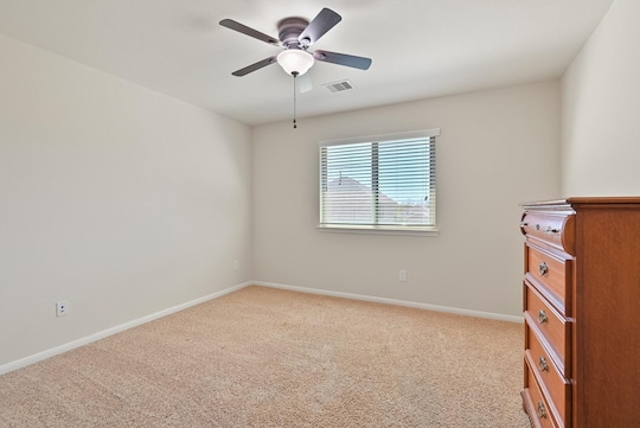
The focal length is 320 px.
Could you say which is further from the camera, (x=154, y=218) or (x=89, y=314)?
(x=154, y=218)

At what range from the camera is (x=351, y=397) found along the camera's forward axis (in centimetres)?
200

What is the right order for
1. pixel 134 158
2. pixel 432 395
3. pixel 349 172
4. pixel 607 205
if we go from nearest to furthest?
pixel 607 205, pixel 432 395, pixel 134 158, pixel 349 172

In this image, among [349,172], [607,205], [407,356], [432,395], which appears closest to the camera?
[607,205]

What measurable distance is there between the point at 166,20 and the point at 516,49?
2544 millimetres

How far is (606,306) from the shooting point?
1.04m

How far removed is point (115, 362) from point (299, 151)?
305 centimetres

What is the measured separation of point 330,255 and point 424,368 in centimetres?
204

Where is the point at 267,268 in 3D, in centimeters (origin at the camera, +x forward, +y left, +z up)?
(470, 77, -78)

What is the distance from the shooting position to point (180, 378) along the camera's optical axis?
2217 millimetres

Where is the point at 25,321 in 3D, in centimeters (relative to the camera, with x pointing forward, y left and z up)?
(241, 221, -80)

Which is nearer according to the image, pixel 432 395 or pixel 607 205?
pixel 607 205

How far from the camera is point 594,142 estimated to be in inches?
88.4

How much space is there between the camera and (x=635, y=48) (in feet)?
5.46

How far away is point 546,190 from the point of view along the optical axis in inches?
122

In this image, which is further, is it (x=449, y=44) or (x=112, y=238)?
(x=112, y=238)

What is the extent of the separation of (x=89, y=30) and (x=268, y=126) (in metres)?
2.62

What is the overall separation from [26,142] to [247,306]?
2.52m

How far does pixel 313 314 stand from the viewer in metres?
3.48

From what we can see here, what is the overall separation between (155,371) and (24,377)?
877 mm

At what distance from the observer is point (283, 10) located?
191 cm

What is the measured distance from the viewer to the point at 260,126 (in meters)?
4.68

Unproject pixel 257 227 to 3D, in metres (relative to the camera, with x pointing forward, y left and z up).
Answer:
(4.75, 0.92, -0.18)
